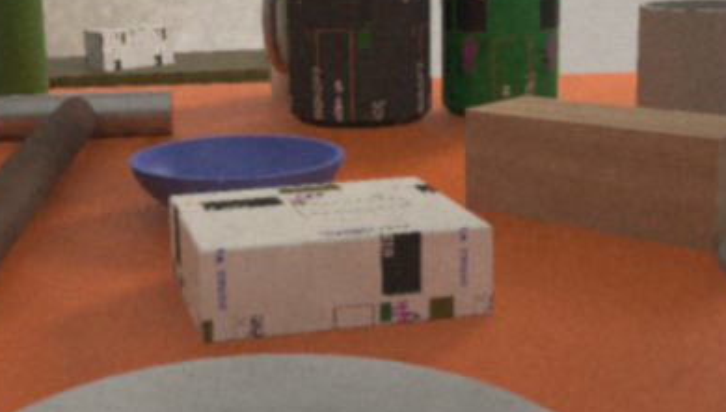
The distance between the lens and the box at (x=328, y=258) is 14.1 inches.
The distance between the lens and the spot at (x=404, y=161) is 23.7 inches.
The distance between the lens and the spot at (x=62, y=284) is 16.1 inches.
The distance between the lens and the spot at (x=635, y=155) is 17.8 inches.
The distance between the lens and the spot at (x=339, y=247) is 14.1 inches.
